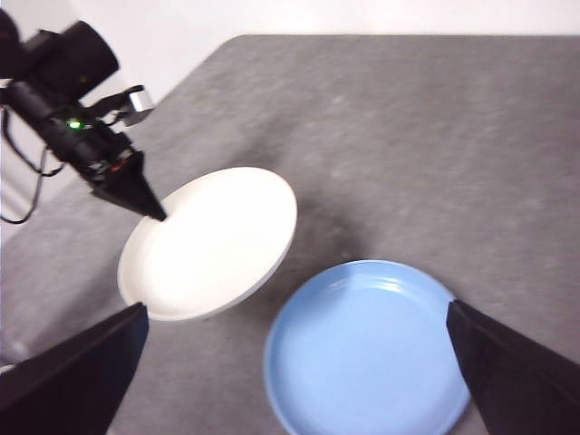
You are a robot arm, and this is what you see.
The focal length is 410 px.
Tell me the sideways distance I'd have to cover to line up with the blue plate at (361, 362). Answer: right by 62 millimetres
Please estimate how far the blue plate at (361, 362) lies ahead of the gripper tips along its pointing axis. Answer: 219 millimetres
Estimate depth: the white plate at (190, 265). Answer: 420 millimetres
By how much, and which way, is the white plate at (190, 265) off to the side of the gripper? Answer: left by 110 millimetres
The blue plate at (361, 362): does the gripper go up or down in its camera picture to point straight at it? Answer: down
